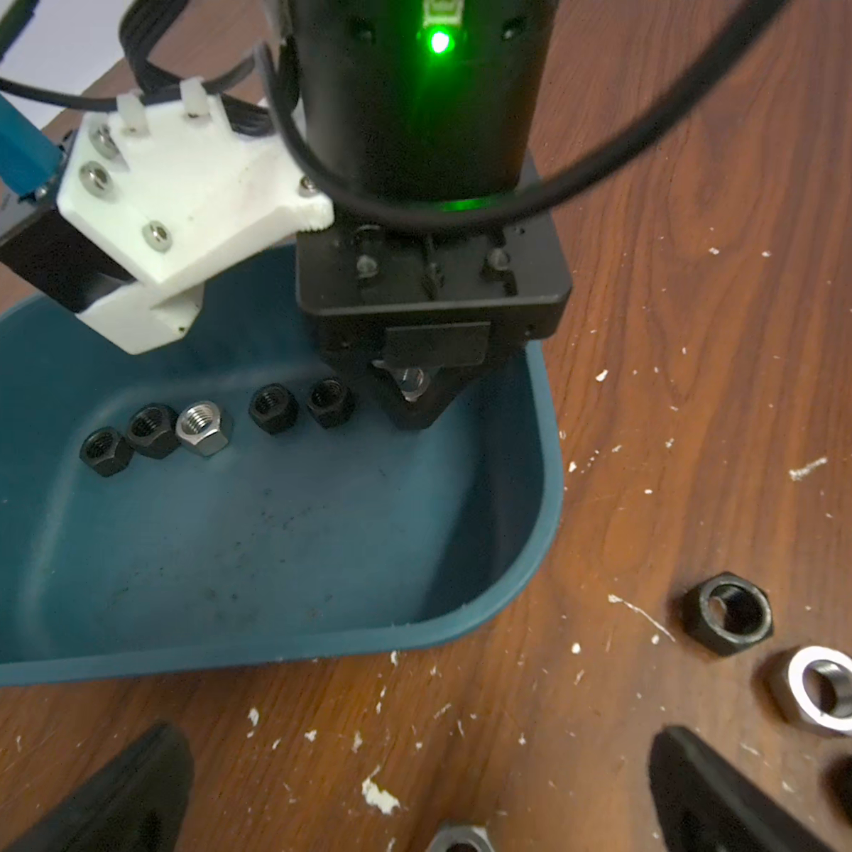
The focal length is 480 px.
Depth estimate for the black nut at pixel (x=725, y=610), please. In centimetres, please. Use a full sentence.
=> Relative to the camera, the black nut at pixel (x=725, y=610) sits at a depth of 17.6 cm.
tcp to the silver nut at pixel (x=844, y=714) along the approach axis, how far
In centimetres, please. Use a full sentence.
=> Along the gripper's pointing direction, the silver nut at pixel (x=844, y=714) lies ahead of the fingertips by 3.9 cm.
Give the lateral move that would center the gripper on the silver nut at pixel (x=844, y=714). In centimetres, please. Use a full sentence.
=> The lateral move that lines the hand up with the silver nut at pixel (x=844, y=714) is 13.7 cm to the right.
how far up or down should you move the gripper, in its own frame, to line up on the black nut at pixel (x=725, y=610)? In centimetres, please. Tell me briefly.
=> Move 3.6 cm down.
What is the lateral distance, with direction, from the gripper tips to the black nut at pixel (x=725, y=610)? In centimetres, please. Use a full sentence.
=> The lateral shift required before the jaws line up with the black nut at pixel (x=725, y=610) is 11.5 cm to the right.
